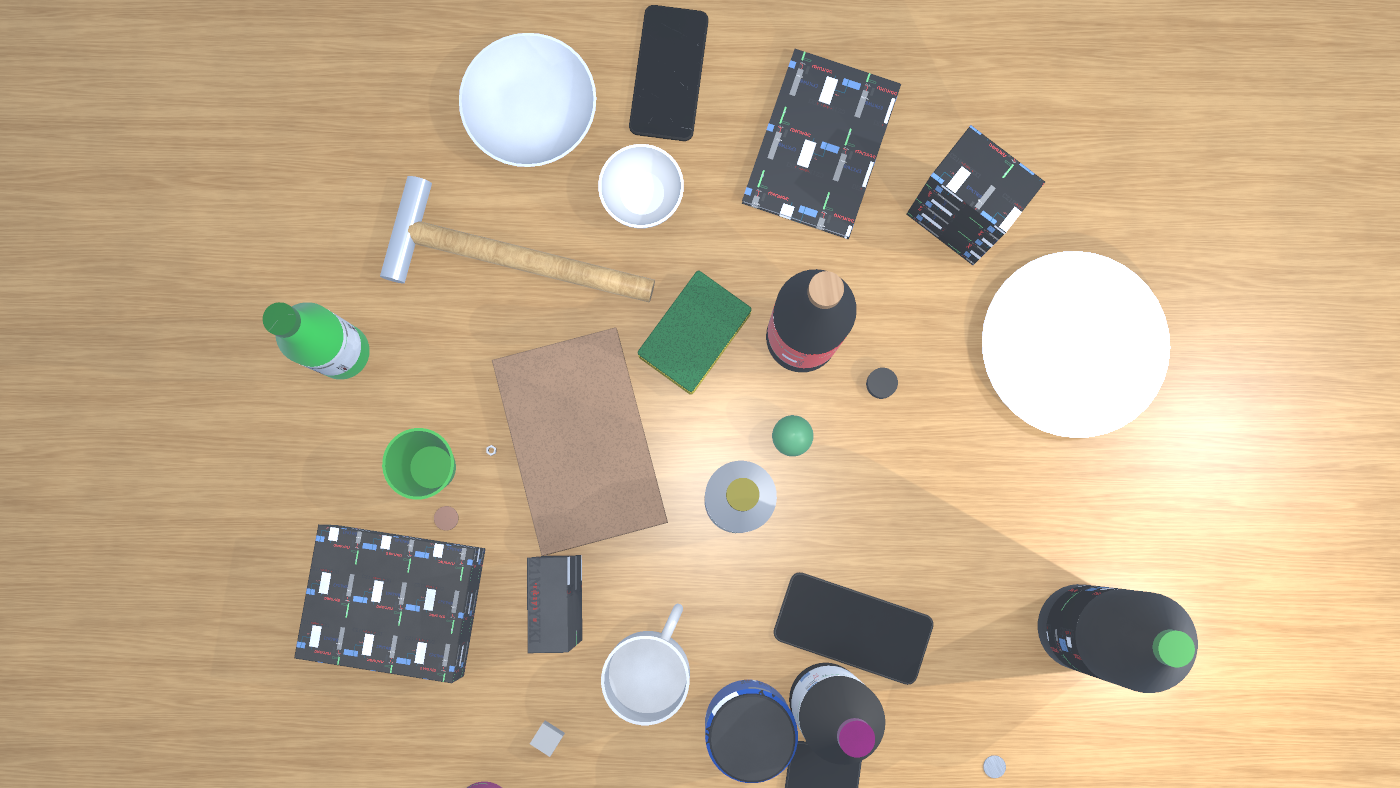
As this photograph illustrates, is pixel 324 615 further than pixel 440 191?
No

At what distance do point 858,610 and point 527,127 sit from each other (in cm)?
61.8

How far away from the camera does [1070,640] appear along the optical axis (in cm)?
139.4

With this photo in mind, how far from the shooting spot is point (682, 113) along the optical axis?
61.94 inches

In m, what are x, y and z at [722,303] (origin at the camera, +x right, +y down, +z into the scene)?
(0.023, -0.094, 1.526)

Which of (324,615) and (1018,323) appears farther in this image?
(1018,323)

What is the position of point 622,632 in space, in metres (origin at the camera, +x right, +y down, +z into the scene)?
(-0.080, 0.247, 1.528)

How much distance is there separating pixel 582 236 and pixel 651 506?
0.297 m

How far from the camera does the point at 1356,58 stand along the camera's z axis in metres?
1.588

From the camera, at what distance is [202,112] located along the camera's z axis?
1582 mm

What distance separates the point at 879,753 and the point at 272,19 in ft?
3.313

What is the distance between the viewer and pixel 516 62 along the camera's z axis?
1.577 m

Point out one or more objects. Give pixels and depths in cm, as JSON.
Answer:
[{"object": "sponge", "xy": [694, 332], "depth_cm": 152.3}, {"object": "mug", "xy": [647, 675], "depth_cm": 151.9}]

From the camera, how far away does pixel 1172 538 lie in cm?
153.7

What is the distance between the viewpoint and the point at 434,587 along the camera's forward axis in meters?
1.454

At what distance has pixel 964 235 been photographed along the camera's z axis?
149.3cm

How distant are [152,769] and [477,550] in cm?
40.9
